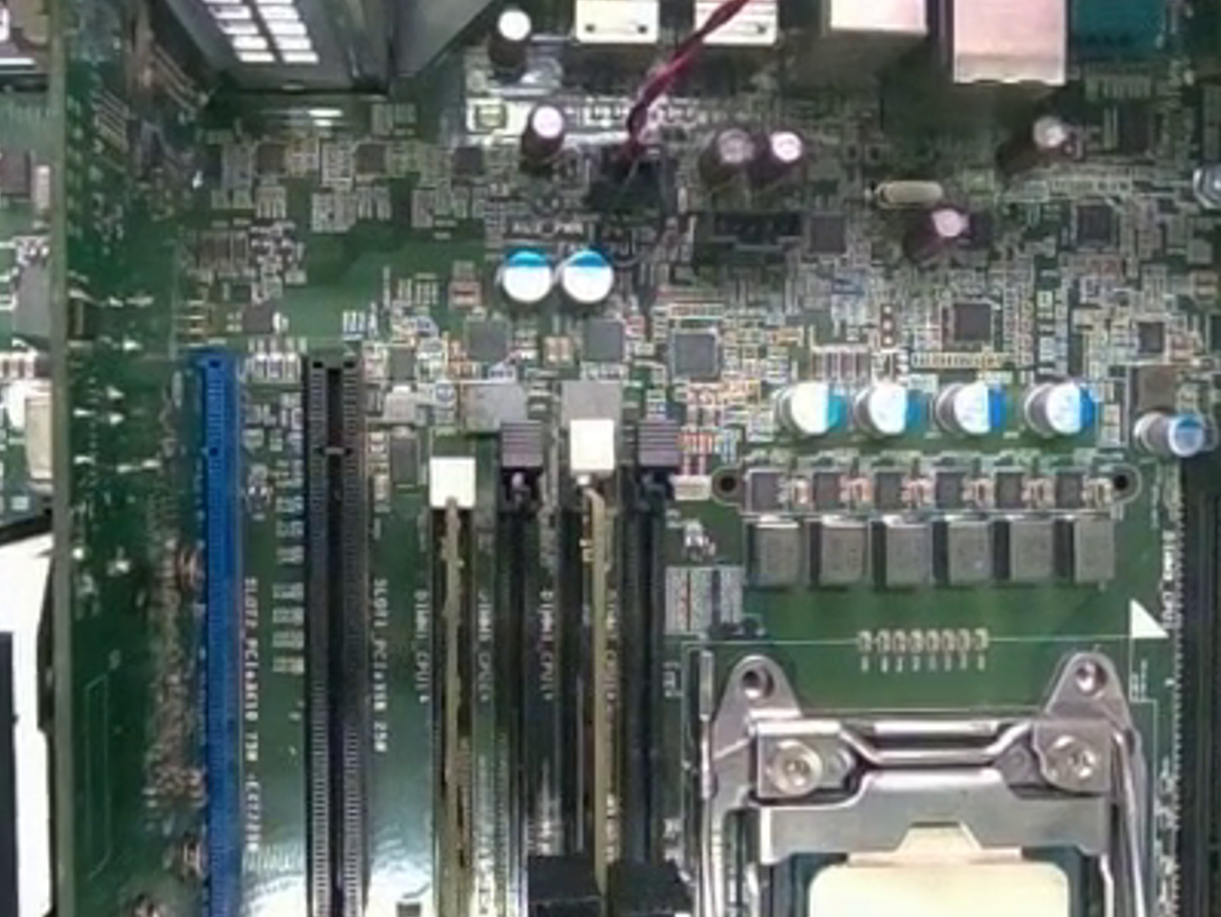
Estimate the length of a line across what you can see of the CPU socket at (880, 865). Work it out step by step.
Actual size: about 7.4 cm
Opposite edges: (700, 867), (1151, 863)
Size in pixels = sqrt((1151 - 700)^2 + (867 - 863)^2) = 451 px
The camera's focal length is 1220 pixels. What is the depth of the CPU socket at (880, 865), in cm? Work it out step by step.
Distance from the camera = focal length * actual size / size in pixels = 1220 * 7.4 / 451 = 20.0 cm
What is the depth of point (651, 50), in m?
0.185
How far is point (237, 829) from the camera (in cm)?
19.4
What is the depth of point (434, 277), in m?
0.196
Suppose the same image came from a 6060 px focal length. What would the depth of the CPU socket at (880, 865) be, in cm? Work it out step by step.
Distance from the camera = focal length * actual size / size in pixels = 6060 * 7.4 / 451 = 99.4 cm
